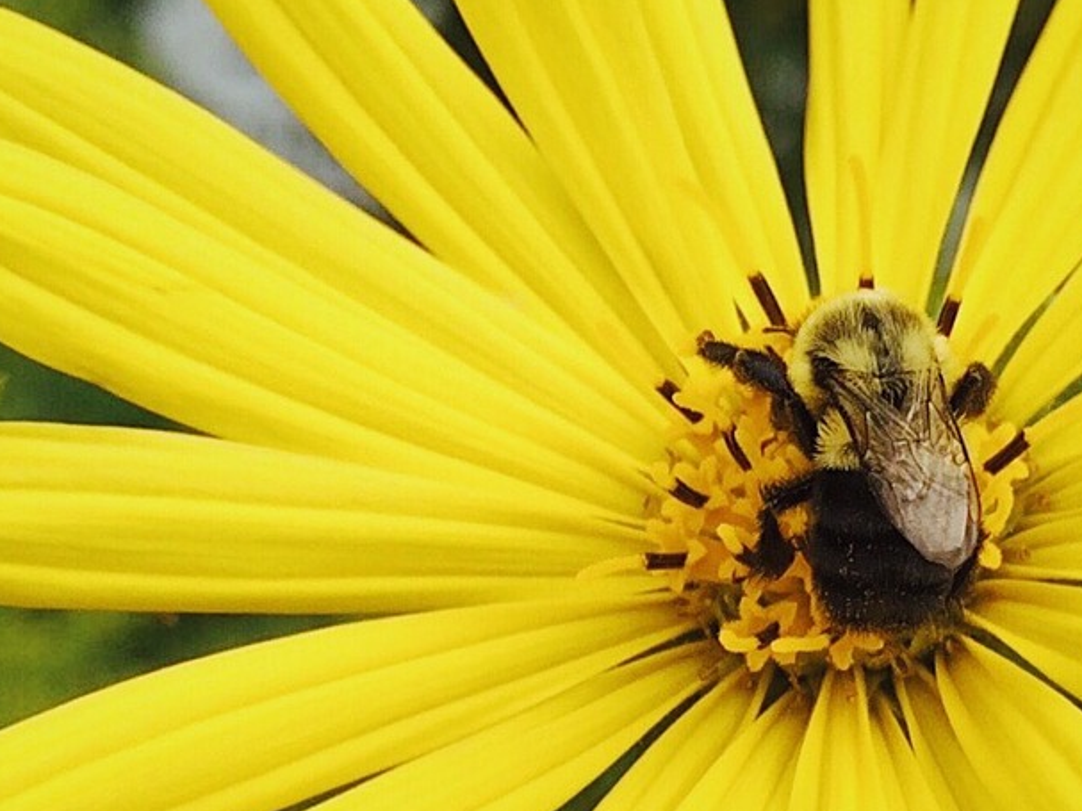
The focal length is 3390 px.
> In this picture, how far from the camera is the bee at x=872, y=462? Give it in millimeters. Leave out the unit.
133
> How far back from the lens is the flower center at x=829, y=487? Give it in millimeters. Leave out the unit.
135
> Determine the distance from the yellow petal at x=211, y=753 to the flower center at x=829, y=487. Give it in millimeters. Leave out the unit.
29
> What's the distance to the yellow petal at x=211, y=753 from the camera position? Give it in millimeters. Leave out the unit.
121
